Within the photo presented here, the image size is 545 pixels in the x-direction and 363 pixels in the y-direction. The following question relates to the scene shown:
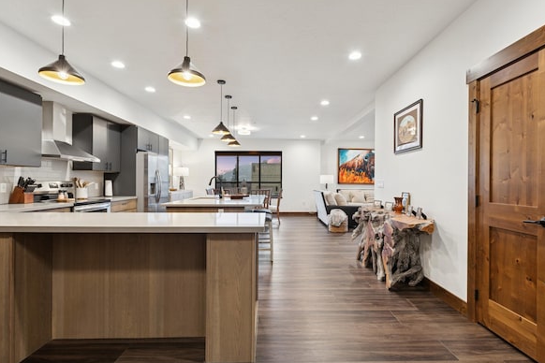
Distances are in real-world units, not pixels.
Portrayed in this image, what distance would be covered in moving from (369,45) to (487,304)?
2.71m

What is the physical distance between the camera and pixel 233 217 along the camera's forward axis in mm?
2227

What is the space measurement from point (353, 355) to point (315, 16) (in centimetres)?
278

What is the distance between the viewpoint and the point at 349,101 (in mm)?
5327

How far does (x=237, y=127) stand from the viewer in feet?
25.8

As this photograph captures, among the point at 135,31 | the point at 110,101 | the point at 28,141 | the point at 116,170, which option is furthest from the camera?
the point at 116,170

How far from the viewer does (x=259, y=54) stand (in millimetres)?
3414

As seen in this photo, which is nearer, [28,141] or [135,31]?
[135,31]

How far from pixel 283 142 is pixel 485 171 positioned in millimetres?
8160

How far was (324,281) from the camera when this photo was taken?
3.32 m

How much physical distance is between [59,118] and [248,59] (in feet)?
10.1

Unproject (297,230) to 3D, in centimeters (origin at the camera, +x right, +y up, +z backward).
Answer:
(61, -119, -686)

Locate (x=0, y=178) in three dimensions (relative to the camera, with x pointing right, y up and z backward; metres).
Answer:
(-3.38, 0.04, -3.62)

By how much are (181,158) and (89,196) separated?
509cm

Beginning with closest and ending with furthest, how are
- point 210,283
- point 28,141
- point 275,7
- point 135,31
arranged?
point 210,283 → point 275,7 → point 135,31 → point 28,141

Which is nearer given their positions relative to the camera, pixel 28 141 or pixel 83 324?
pixel 83 324

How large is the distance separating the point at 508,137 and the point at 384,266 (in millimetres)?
1811

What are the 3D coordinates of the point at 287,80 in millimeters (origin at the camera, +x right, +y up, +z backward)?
(238, 1524, -4289)

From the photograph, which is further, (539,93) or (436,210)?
(436,210)

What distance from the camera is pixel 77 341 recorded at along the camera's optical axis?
207 cm

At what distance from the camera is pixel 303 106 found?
18.8 feet

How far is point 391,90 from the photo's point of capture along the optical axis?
159 inches

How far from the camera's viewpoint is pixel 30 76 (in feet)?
10.5
